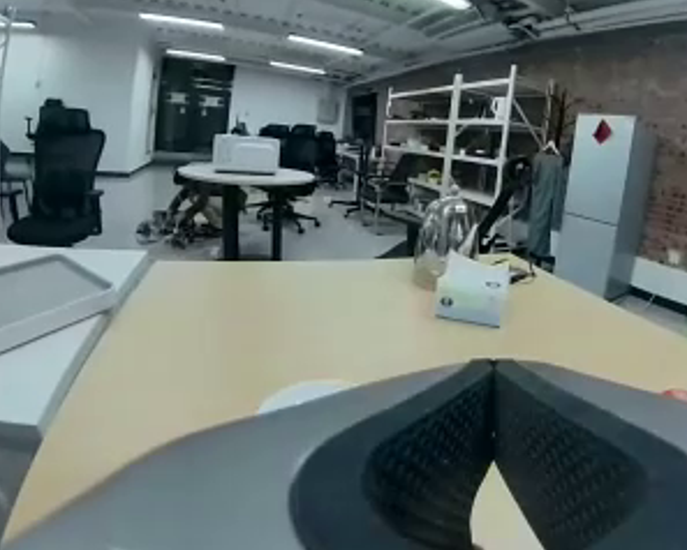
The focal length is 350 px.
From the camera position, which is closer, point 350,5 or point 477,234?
point 477,234

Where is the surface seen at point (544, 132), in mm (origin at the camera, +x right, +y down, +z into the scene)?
(2001, -1451, 2960)

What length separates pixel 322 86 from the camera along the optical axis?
208.89 inches

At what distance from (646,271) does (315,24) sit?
5390 mm

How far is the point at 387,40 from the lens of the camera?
15.207ft

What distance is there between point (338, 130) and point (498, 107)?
10.192 feet

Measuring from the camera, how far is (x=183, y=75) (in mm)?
5282

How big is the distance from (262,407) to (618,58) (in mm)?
3623

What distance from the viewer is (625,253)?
2166 millimetres

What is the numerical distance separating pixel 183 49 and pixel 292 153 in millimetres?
2976

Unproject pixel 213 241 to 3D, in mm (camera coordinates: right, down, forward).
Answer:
(-1202, -278, 3416)

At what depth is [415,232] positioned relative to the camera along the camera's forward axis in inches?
63.45

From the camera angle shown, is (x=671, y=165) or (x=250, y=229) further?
(x=250, y=229)

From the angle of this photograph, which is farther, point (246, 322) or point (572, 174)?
point (572, 174)

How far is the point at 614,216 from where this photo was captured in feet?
6.500

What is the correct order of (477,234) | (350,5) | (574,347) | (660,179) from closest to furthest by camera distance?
(574,347) → (477,234) → (660,179) → (350,5)

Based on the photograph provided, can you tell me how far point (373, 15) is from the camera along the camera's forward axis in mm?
3707

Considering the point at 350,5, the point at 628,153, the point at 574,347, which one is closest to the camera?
the point at 574,347

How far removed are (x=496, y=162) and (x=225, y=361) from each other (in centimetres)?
326.7

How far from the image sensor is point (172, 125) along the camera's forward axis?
18.210ft

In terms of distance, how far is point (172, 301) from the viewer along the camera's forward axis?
686 mm

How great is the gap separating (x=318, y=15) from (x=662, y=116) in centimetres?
457.2

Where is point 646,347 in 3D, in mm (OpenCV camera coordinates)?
(532, 169, 488)
